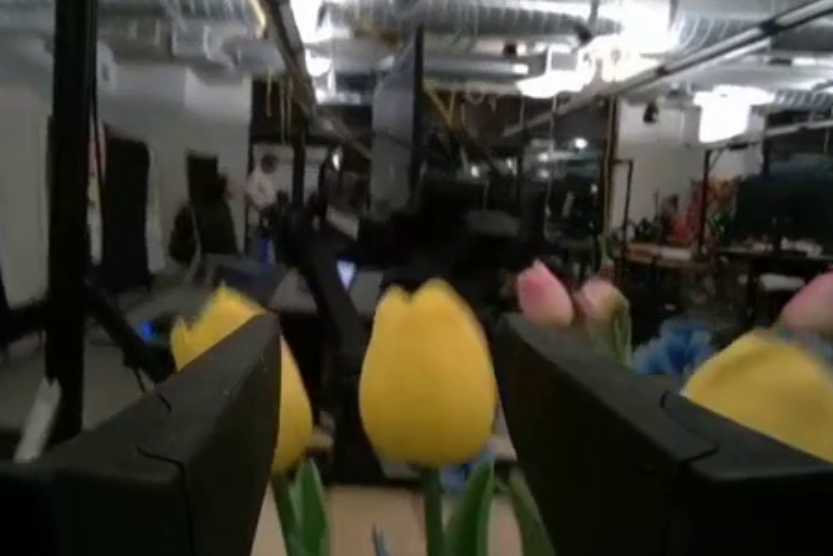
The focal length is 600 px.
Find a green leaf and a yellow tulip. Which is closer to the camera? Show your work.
Green leaf: pixel (472, 505), depth ≈ 17.3 cm
Yellow tulip: pixel (428, 379), depth ≈ 15.2 cm
Depths: 15.2 < 17.3
Closer: yellow tulip
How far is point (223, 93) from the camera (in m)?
5.529
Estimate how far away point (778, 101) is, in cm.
487.8
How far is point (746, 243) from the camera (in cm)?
396.7
